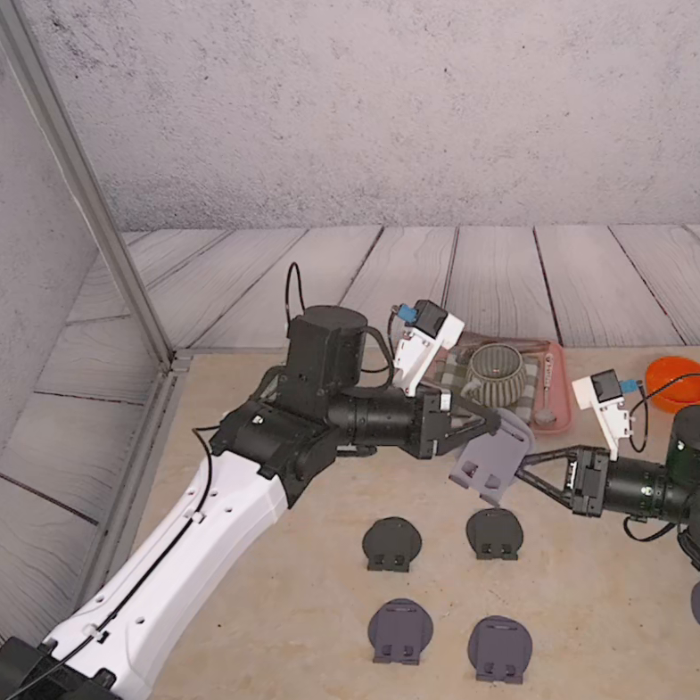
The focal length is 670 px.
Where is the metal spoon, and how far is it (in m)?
(543, 418), 1.109 m
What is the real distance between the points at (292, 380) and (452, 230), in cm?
59.4
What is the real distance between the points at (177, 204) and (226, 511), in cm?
72.4
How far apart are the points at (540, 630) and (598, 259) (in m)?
0.60
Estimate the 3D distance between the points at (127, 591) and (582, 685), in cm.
60.8
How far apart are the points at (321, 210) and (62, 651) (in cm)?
78.4
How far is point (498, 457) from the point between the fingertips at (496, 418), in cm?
4.2
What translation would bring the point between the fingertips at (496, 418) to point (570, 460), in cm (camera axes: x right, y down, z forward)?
7.5, 4.3, -0.5
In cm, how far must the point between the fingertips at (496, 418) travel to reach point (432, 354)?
10.4
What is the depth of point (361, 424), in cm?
61.2
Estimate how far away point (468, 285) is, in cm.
116.6
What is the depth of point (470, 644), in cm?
88.8
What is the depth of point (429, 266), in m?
1.14
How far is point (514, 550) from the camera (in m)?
0.96
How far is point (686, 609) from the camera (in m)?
0.92
